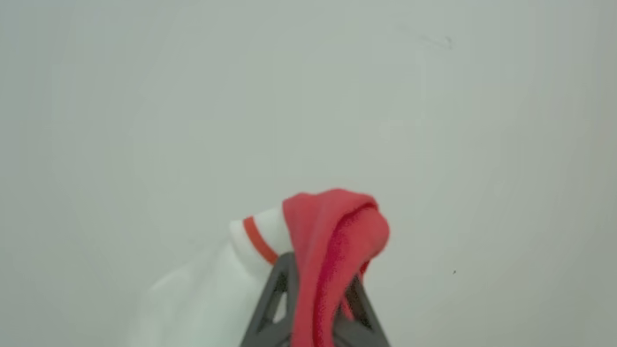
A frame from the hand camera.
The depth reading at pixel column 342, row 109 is 50.6 centimetres.
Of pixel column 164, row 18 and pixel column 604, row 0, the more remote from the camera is pixel column 604, row 0.
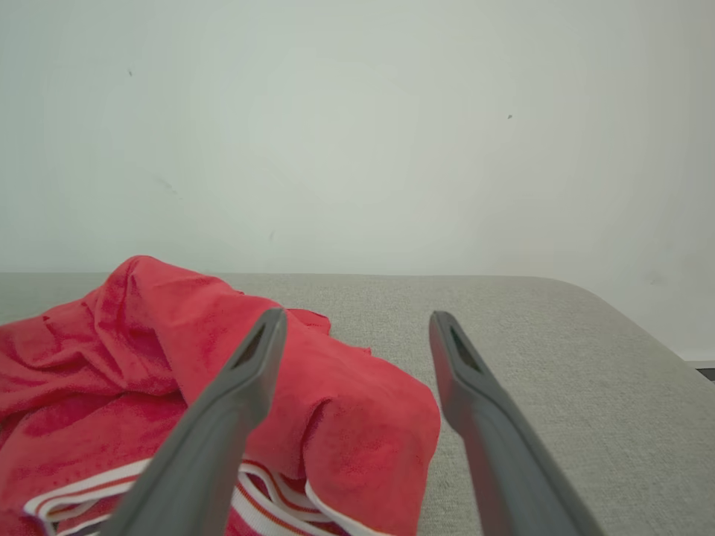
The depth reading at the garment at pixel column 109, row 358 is 17.2 centimetres.
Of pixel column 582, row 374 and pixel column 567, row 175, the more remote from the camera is pixel column 567, row 175.
